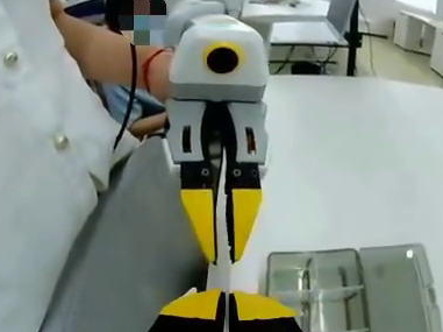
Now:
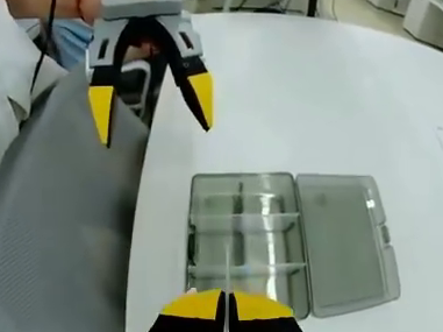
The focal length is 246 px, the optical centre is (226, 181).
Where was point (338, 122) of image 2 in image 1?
[389, 191]
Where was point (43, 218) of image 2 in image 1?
[119, 290]
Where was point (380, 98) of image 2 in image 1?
[424, 160]
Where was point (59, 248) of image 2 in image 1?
[134, 318]
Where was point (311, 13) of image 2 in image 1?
[350, 71]
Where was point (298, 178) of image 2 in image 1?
[360, 253]
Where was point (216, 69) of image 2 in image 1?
[274, 139]
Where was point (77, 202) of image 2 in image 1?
[151, 274]
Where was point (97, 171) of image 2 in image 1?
[169, 244]
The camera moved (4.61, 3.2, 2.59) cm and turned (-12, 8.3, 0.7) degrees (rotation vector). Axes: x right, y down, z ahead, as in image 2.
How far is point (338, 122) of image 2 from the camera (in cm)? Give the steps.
Match in image 1: (389, 191)
Lens distortion: too large to triangulate
Estimated depth: about 38.3 cm
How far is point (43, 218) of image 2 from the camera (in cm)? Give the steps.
Match in image 1: (119, 290)
Lens distortion: too large to triangulate
Estimated depth: about 21.0 cm
